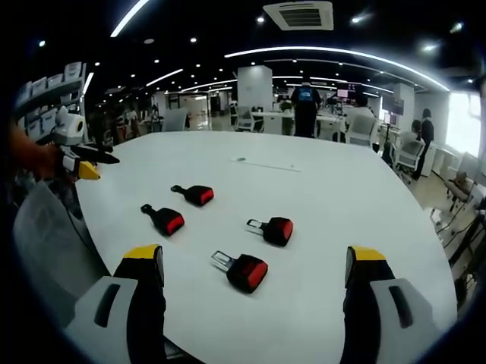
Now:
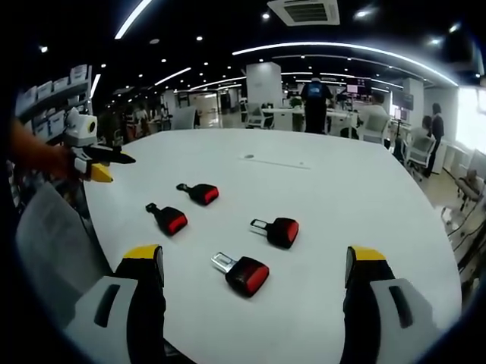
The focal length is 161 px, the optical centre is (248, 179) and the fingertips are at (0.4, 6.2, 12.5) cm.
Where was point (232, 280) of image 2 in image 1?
[233, 277]
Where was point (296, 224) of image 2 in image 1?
[290, 223]
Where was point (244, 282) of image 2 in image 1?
[245, 279]
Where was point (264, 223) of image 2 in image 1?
[260, 222]
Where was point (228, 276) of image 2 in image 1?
[229, 274]
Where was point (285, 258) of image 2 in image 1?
[282, 256]
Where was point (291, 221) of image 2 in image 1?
[286, 220]
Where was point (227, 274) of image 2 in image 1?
[227, 271]
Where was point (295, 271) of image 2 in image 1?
[291, 268]
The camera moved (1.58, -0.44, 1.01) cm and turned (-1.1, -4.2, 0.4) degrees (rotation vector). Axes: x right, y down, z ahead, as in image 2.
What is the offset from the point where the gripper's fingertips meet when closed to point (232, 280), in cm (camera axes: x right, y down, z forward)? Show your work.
Same point in image 1: (233, 277)
Lens distortion: large, but it has little effect on this depth
With the camera's turn undone = (233, 277) rotated by (1.1, 4.2, -0.4) degrees = (246, 272)
Disparity in x = 246 - 232 = 14 px
Pixels from centre = 246 - 248 = -2 px
Depth = (focal length * move right - pixels from centre * move ahead) / disparity = (161 * 1.58 - (-2) * 1.01) / 14 = (254.38 - (-2.02)) / 14 = 256.4 / 14 = 18.3 cm
Right of the camera ~ -2.0 cm
Down from the camera ~ 13.4 cm
Offset = (right, down, depth) - fingertips = (-2.0, 13.4, 18.3) - (0.4, 6.2, 12.5) = (-2.4, 7.2, 5.8) cm
Is that point where the fingertips would close? no
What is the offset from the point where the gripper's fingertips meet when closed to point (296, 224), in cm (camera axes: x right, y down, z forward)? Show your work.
Same point in image 1: (290, 223)
Lens distortion: small
With the camera's turn undone = (290, 223) rotated by (1.1, 4.2, -0.4) degrees = (303, 220)
Disparity in x = 303 - 296 = 7 px, too small to triangulate
Estimated depth ~ 27.6 cm
Right of the camera ~ 8.8 cm
Down from the camera ~ 8.1 cm
Offset = (right, down, depth) - fingertips = (8.8, 8.1, 27.6) - (0.4, 6.2, 12.5) = (8.4, 1.9, 15.1) cm
Is that point where the fingertips would close? no
